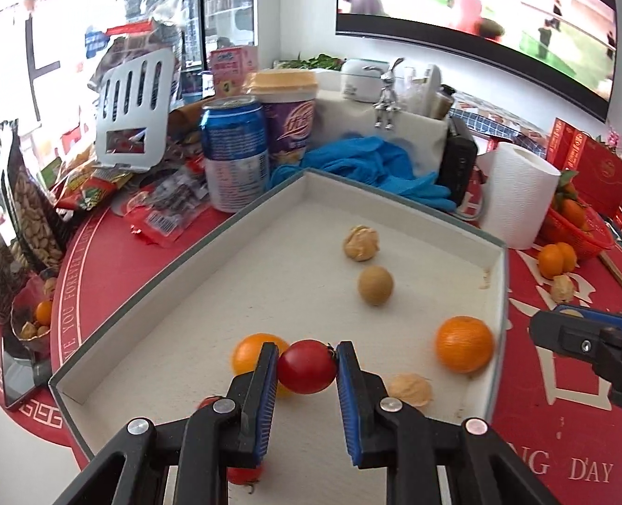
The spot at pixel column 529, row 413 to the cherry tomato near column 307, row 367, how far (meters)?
0.16 meters
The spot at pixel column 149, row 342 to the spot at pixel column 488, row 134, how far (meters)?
1.67 meters
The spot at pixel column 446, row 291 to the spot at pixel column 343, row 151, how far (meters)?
0.18 meters
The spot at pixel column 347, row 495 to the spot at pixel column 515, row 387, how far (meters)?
0.13 meters
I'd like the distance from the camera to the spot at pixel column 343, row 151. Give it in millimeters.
291 millimeters
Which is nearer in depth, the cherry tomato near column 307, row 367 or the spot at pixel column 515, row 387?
the cherry tomato near column 307, row 367
